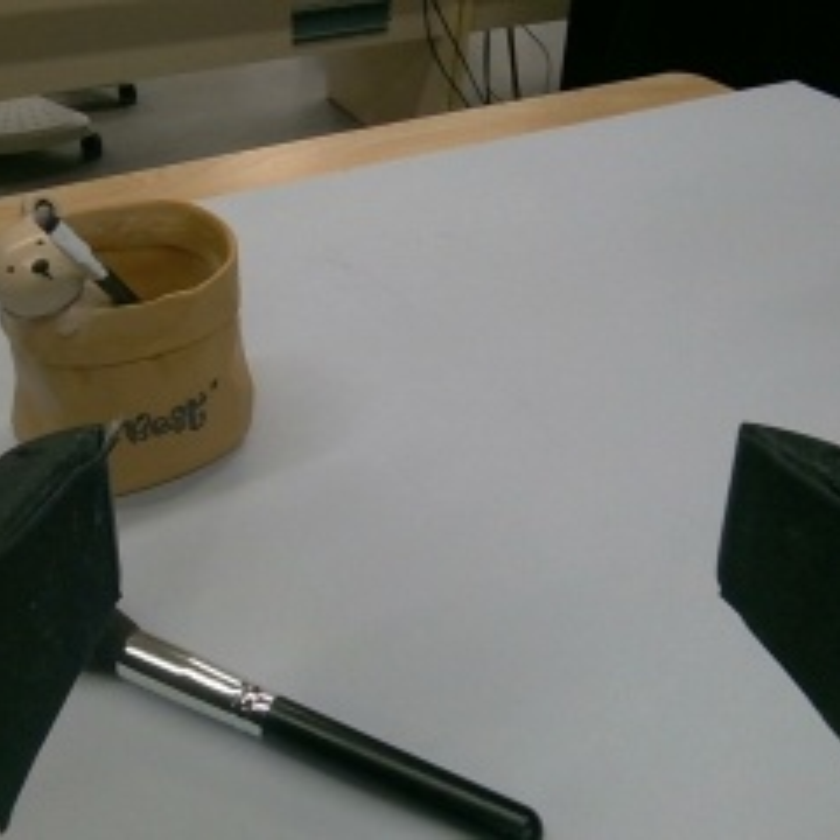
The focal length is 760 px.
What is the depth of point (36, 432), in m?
0.249
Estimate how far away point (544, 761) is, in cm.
20.0
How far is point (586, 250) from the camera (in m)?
0.397
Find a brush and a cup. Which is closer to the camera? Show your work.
Brush: at (299, 726), depth ≈ 19.6 cm
Cup: at (127, 344), depth ≈ 22.2 cm
Compare the depths: 19.6 < 22.2
Closer to the camera: brush
